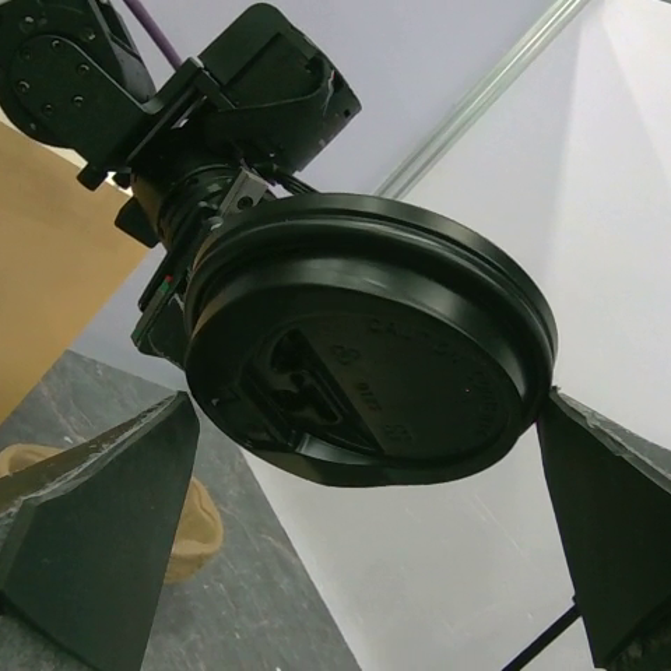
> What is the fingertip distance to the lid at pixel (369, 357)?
about 21 millimetres
